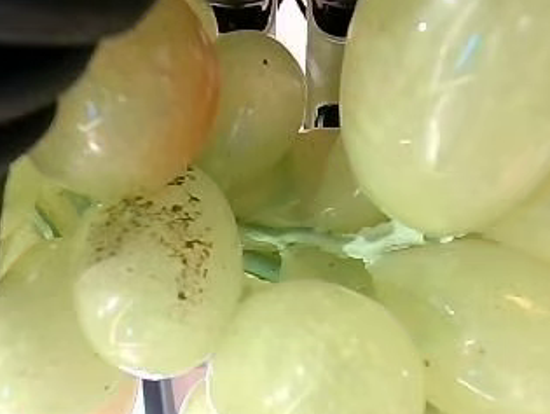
The camera sees pixel <498, 200> at a depth of 61 millimetres.
The 3D distance between pixel <220, 234> and pixel <498, 200> comes to 35 millimetres.
The direct distance between pixel <199, 98> and pixel <357, 376> works out to 43 millimetres.
